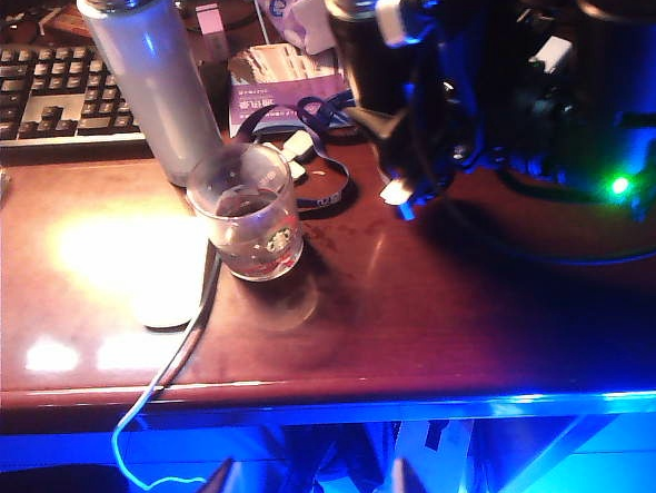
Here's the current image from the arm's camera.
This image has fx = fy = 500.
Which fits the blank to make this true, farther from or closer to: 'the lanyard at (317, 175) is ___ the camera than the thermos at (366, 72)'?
farther from

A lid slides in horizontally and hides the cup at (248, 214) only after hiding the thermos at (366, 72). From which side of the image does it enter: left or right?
right

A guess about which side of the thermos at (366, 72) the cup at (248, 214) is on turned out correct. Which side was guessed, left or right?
left

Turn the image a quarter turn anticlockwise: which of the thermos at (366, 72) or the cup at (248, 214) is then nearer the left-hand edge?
the thermos

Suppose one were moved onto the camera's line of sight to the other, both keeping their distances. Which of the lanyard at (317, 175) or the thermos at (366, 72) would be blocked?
the lanyard

